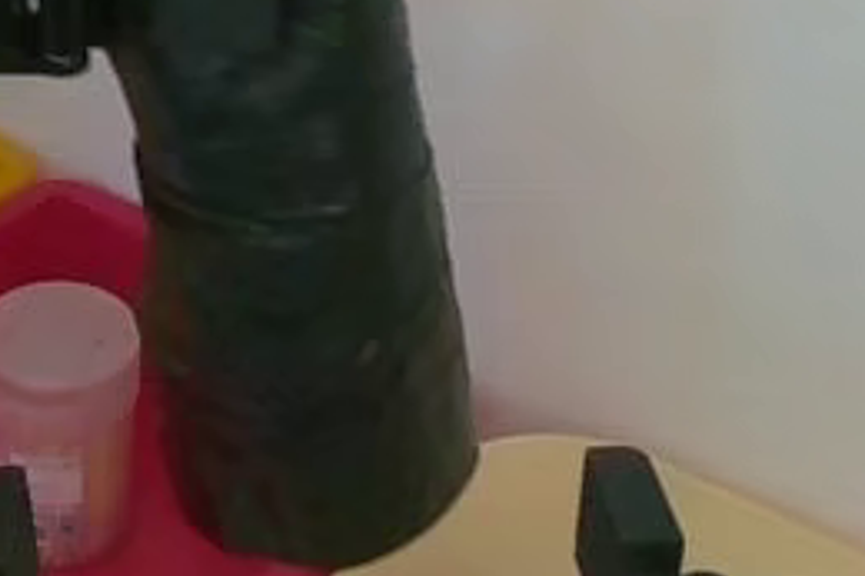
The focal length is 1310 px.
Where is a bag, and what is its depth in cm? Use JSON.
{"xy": [267, 174], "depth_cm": 19.2}
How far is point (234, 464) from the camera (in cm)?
21.9
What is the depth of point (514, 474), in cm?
37.9
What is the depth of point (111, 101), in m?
0.46
